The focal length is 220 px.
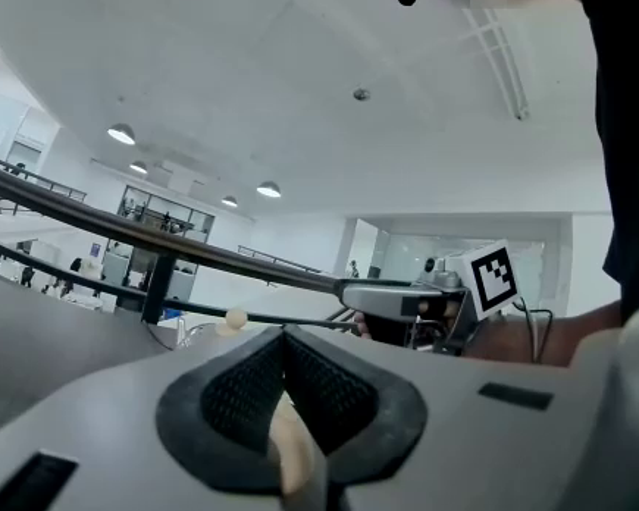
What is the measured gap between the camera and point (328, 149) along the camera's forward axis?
3.876 meters

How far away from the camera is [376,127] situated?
312.8cm

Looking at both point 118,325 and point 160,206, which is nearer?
point 118,325

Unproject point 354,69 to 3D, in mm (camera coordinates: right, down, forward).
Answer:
(539, -2253, 2197)

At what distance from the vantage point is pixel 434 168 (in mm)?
2985

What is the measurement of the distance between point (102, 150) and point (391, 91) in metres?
7.031

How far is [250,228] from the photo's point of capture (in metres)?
6.603

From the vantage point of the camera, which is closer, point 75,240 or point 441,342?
point 441,342

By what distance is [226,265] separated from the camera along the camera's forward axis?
76.7 cm

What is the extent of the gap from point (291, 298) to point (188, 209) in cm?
507.1

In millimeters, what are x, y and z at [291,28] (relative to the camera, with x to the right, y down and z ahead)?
(-196, -2533, 1712)

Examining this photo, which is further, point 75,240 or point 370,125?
point 75,240

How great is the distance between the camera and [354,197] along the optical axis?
13.033ft

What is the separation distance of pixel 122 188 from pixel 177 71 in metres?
4.335

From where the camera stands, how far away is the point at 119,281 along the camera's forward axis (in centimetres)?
538.6

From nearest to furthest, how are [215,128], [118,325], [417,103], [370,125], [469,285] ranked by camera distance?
1. [469,285]
2. [118,325]
3. [417,103]
4. [370,125]
5. [215,128]

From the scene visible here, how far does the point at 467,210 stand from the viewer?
261.5 centimetres

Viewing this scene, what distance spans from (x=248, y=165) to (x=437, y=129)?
13.246 ft

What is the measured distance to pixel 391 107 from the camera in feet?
8.822

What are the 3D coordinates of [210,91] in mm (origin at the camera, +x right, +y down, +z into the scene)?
(-1704, -2653, 2704)

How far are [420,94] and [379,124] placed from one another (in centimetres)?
80.8

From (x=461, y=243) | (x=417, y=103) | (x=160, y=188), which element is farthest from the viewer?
(x=160, y=188)

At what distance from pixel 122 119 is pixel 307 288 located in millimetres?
5553
